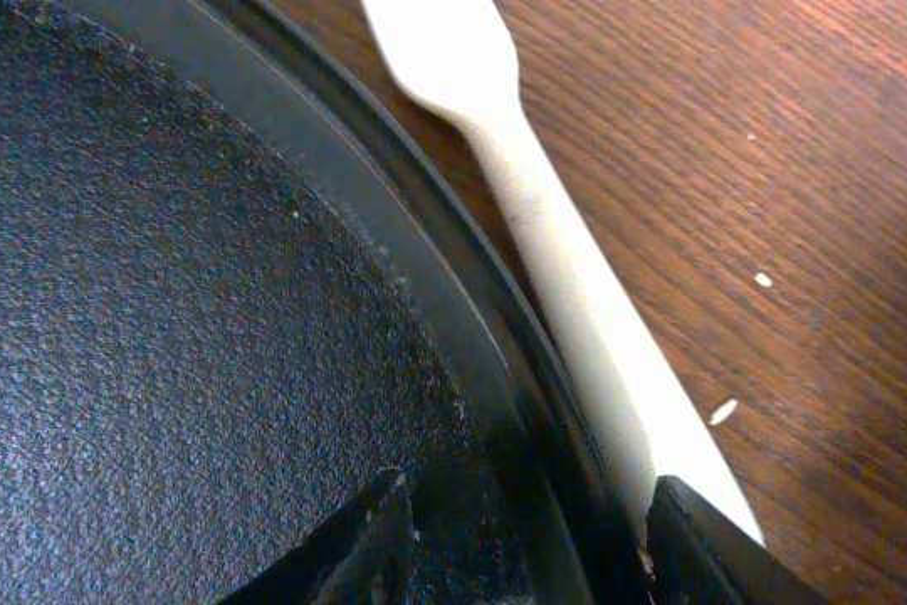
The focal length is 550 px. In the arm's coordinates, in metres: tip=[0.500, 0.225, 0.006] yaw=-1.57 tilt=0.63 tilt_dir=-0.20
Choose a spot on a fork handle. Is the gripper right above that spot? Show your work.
Fork handle: pixel (550, 219)
Going straight down, the gripper lands at: (526, 500)
Offset right in the image ≈ 0.005 m
Offset up in the image ≈ 0.053 m
Image right, in the arm's axes = (cos(yaw), sin(yaw)) = (cos(-1.57), sin(-1.57)) = (0.001, -1.000)
Image up, in the arm's axes = (-sin(yaw), cos(yaw)) = (1.000, 0.001)
Move = offset right · image right + offset up · image up = 0.005 · (0.001, -1.000) + 0.053 · (1.000, 0.001) = (0.053, -0.005) m
Goal = tip + move = (0.500, 0.225) + (0.053, -0.005) = (0.553, 0.220) m
Length of the move = √(0.053² + (-0.005)²) = 0.053 m
Lined up (within 0.02 m)? 0.053 ≥ 0.02, so no
